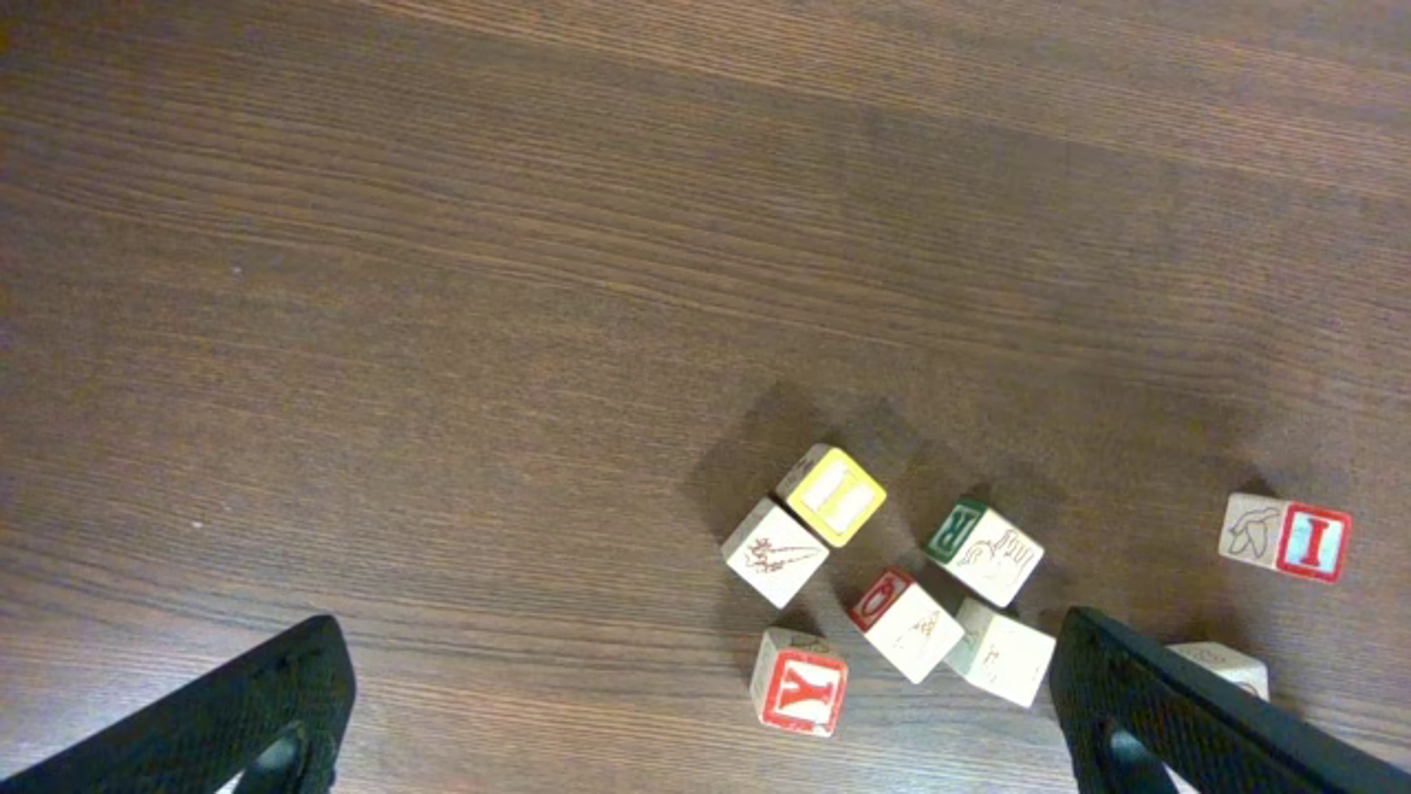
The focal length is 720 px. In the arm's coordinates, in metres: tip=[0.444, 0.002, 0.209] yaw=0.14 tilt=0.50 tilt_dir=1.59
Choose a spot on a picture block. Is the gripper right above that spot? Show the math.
Picture block: pixel (801, 669)
Going straight down, the gripper lands at: (672, 495)
Offset right in the image ≈ 0.052 m
Offset up in the image ≈ -0.066 m
Image right, in the arm's axes = (cos(yaw), sin(yaw)) = (cos(0.14), sin(0.14)) = (0.990, 0.140)
Image up, in the arm's axes = (-sin(yaw), cos(yaw)) = (-0.140, 0.990)
Move = offset right × image right + offset up × image up = 0.052 × (0.990, 0.140) + (-0.066) × (-0.140, 0.990) = (0.061, -0.058) m
Target = tip + move = (0.444, 0.002) + (0.061, -0.058) = (0.505, -0.056) m
Length of the move = √(0.061² + (-0.058)²) = 0.084 m
Lined up (within 0.02 m)? 0.084 ≥ 0.02, so no
